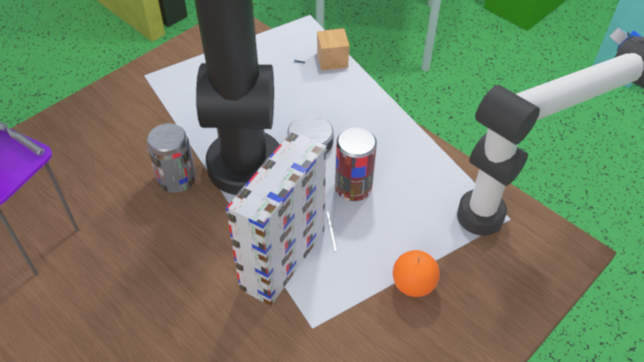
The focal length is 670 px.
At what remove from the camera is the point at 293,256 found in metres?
1.03

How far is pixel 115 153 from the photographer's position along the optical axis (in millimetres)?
1232

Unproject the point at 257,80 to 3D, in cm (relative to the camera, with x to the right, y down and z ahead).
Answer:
(-9.8, -15.5, 103.1)

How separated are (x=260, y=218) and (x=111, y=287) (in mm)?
325

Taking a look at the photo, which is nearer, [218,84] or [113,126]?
[218,84]

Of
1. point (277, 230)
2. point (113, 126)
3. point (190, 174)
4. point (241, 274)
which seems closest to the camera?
point (277, 230)

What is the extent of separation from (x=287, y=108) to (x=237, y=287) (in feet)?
1.34

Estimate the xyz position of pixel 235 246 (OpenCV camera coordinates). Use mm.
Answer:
(-123, 93, 955)

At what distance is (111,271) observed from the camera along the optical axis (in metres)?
1.07

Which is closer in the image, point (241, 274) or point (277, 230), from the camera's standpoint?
point (277, 230)

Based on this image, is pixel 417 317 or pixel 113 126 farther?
pixel 113 126

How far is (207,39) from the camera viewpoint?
0.94 meters

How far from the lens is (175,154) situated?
1.10 m

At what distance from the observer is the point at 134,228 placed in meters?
1.12

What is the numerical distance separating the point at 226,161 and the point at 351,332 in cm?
36.4

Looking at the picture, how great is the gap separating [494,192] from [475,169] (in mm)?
164

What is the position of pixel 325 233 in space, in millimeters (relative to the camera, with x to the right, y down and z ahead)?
(5, 88, 1120)

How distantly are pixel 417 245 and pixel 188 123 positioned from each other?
49.5 centimetres

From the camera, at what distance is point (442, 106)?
2.26 m

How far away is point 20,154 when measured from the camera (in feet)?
3.16

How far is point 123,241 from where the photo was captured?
1.11m

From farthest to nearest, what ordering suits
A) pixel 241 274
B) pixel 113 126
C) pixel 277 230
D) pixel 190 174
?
pixel 113 126, pixel 190 174, pixel 241 274, pixel 277 230

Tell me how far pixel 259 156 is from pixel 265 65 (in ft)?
0.55
